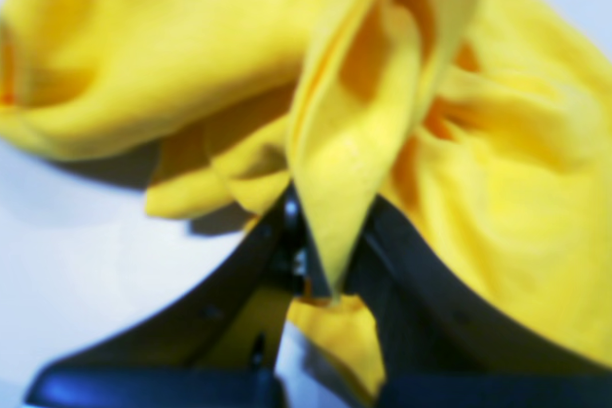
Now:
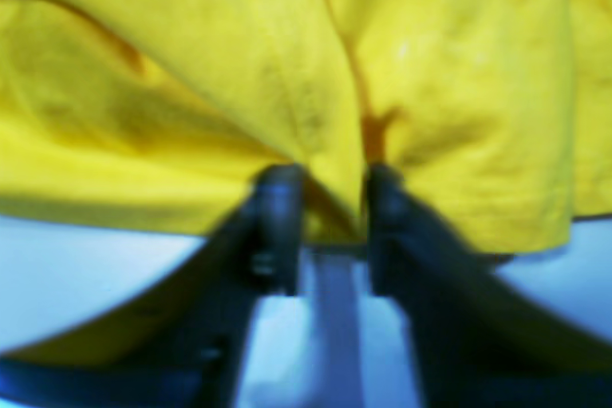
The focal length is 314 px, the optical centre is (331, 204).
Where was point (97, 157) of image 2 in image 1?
out of view
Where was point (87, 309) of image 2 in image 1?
out of view
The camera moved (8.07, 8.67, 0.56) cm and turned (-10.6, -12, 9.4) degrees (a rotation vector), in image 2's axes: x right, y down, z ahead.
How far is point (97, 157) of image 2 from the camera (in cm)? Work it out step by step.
Same point in image 1: out of view, so can't triangulate
Depth ≈ 11.9 cm
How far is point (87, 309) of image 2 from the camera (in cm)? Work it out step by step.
Same point in image 1: out of view, so can't triangulate
Depth ≈ 13.0 cm
